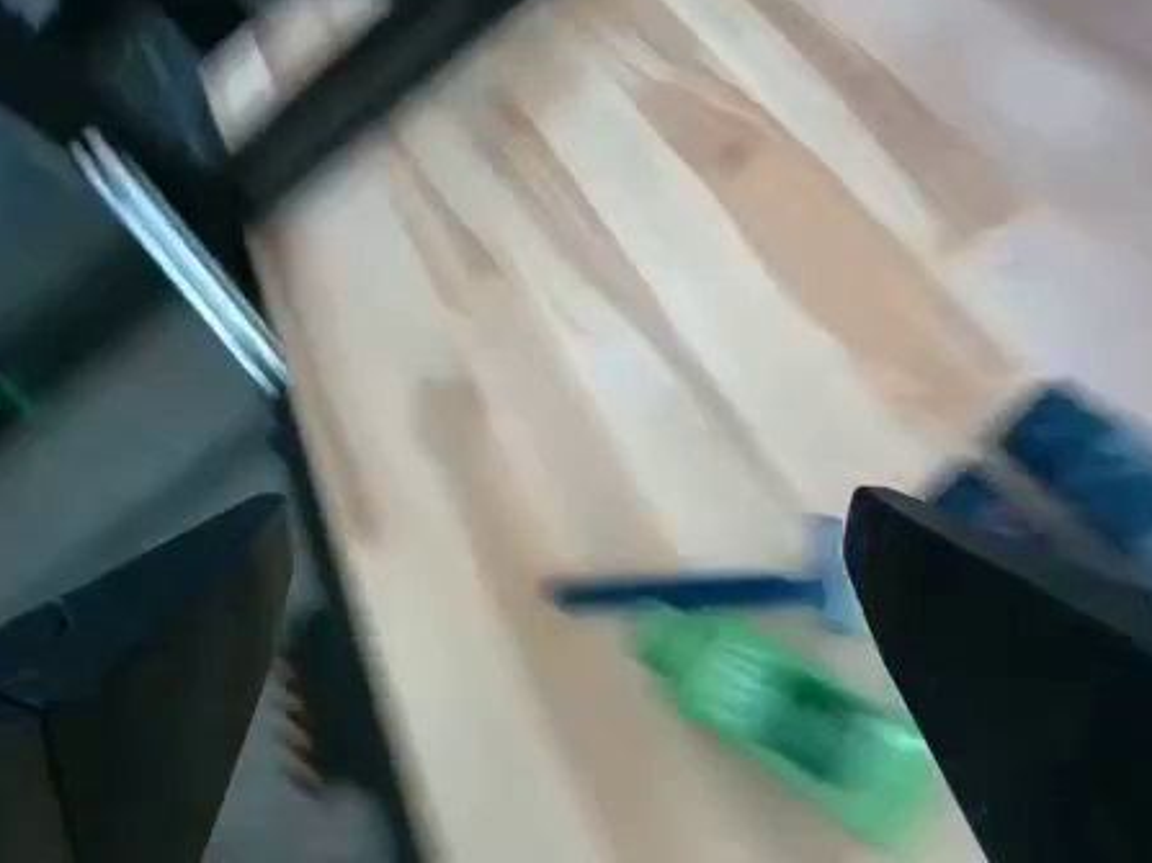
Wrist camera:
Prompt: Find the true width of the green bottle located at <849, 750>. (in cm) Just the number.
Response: 3.3

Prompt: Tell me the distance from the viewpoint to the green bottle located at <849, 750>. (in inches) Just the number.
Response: 9.4

